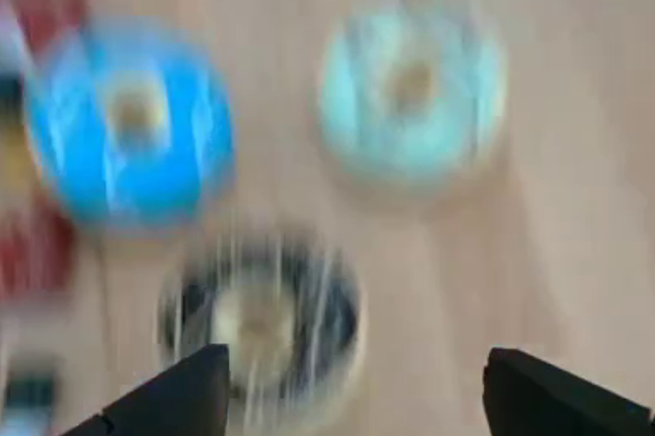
Fingertip proximity: the chocolate donut at column 260, row 325 or the pale green donut at column 409, row 91?
the chocolate donut
how far do the fingers have to go forward to get to the blue donut at column 130, row 123
0.132 metres
Verify: TCP axis passes within 0.04 metres of the blue donut at column 130, row 123. Return a boolean.
false
